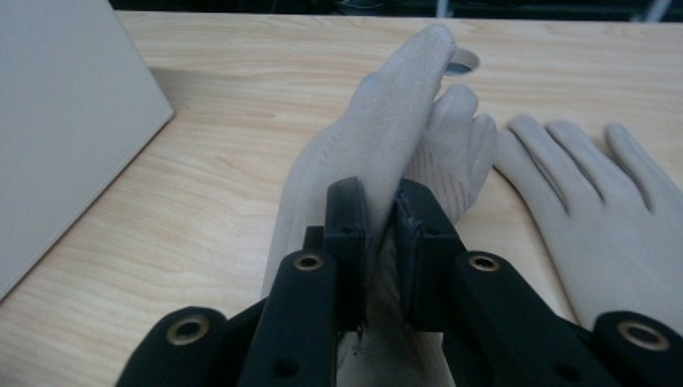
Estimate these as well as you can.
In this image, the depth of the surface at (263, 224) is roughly 9.3 in.
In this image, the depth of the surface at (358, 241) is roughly 2.8 in.
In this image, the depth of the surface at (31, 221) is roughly 9.0 in.
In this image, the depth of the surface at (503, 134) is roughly 9.8 in.
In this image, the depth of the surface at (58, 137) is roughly 9.2 in.
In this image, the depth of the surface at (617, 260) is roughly 6.9 in.
